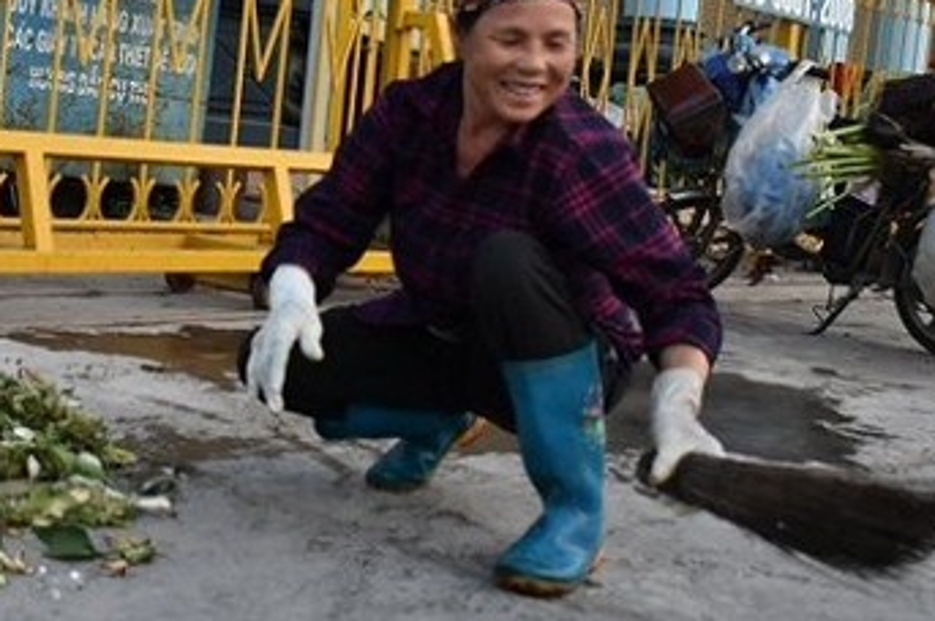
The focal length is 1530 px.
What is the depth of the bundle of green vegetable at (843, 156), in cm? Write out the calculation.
Edge pixels: (805, 160), (884, 160)
Actual size ≈ 30.3 cm
Size in the image = 884 - 805 = 79 px
Depth = focal length · actual size / size in the image = 1530 · 30.3 / 79 = 586.8 cm
